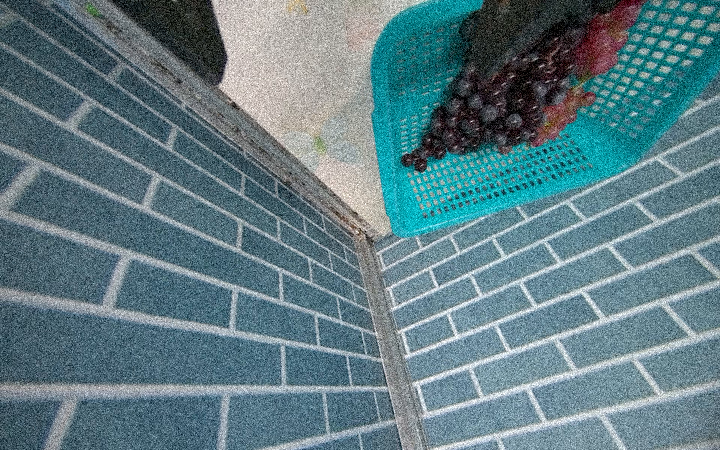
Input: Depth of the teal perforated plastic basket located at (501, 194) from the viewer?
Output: Around 14.1 in
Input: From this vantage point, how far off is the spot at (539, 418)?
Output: Around 12.9 in
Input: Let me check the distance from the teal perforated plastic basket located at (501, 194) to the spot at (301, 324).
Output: Around 12.7 in
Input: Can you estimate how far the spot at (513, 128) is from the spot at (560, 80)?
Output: Around 2.6 in
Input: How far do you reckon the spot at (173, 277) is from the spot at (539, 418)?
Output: Around 17.8 in
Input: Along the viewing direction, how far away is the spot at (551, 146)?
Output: Around 14.6 in
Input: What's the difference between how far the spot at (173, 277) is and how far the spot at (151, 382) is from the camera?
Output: Around 1.7 in
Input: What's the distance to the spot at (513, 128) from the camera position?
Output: Around 12.3 in
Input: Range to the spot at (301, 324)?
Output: Around 13.1 in
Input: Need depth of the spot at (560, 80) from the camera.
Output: Around 11.5 in
